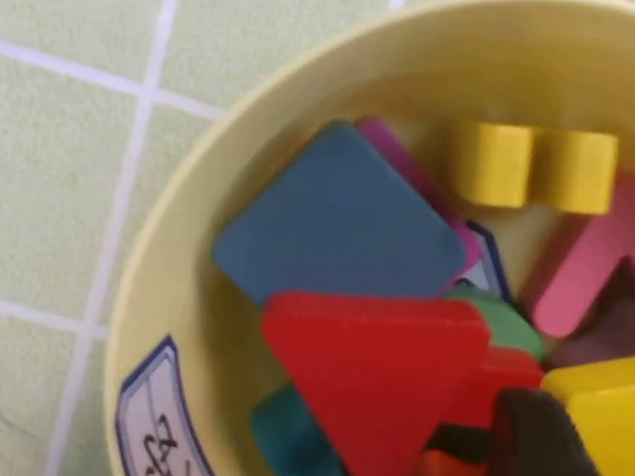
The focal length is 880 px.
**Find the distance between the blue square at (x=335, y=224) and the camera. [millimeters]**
The camera sees the blue square at (x=335, y=224) at a depth of 148 millimeters.

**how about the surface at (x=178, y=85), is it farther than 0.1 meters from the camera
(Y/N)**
Y

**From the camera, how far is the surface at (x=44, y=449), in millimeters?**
The z-distance from the camera to the surface at (x=44, y=449) is 186 millimeters.

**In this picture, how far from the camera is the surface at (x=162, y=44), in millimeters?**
From the viewpoint of this photo, the surface at (x=162, y=44) is 172 millimeters away.

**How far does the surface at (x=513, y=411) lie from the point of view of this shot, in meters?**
The range from the camera to the surface at (x=513, y=411) is 0.102 meters.

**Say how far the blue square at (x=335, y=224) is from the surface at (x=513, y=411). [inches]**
The blue square at (x=335, y=224) and the surface at (x=513, y=411) sit about 2.2 inches from each other.

